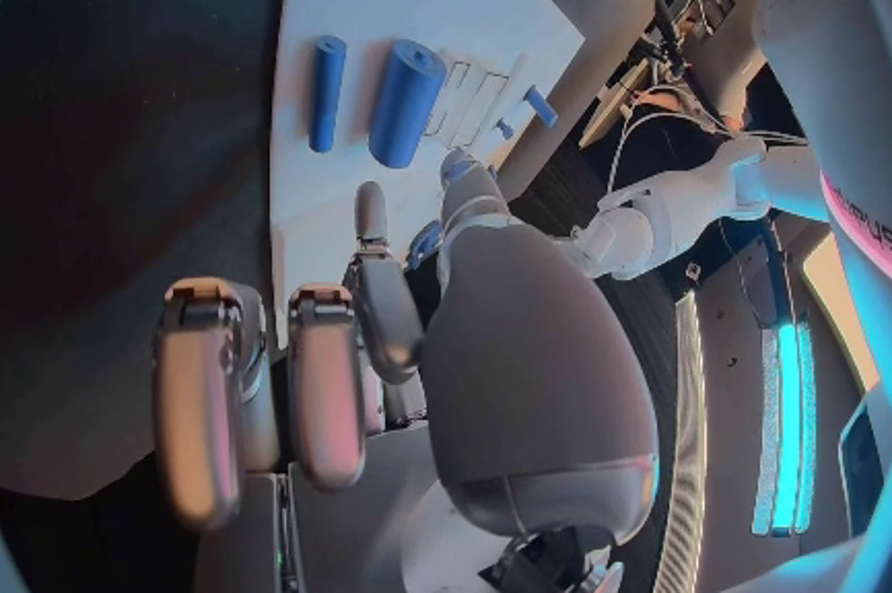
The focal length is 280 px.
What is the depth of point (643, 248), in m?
0.344
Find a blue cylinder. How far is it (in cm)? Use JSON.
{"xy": [415, 75], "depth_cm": 13.1}
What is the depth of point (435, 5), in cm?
13.2
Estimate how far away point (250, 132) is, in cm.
11.6
